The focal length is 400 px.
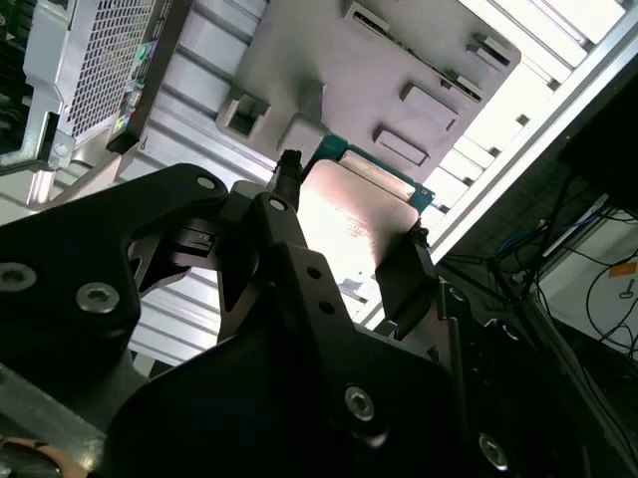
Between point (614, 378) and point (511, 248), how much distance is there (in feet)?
3.088

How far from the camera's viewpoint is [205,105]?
15.26 inches

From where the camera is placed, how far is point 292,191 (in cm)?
12.7

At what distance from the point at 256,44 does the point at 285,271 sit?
1.071 feet

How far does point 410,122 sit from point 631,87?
46.02 inches

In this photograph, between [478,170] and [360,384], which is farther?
[478,170]

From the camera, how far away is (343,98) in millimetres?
376

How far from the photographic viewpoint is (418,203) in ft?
0.493

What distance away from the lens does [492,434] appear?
0.228ft

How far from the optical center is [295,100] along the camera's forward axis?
0.378 meters

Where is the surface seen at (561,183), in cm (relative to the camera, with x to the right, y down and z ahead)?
(83.1, -18.2, 133.3)

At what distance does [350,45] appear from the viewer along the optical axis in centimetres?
35.1

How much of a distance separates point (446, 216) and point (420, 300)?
347 mm

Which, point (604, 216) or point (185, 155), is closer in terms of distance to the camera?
point (185, 155)

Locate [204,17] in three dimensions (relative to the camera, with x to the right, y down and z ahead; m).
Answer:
(-0.099, -0.195, 0.347)

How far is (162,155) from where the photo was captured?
16.38 inches

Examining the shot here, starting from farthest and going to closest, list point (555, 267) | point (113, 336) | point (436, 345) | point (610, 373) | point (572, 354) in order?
point (610, 373), point (555, 267), point (572, 354), point (436, 345), point (113, 336)

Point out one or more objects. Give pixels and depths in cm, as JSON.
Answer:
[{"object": "cpu", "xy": [350, 223], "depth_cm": 14.7}]
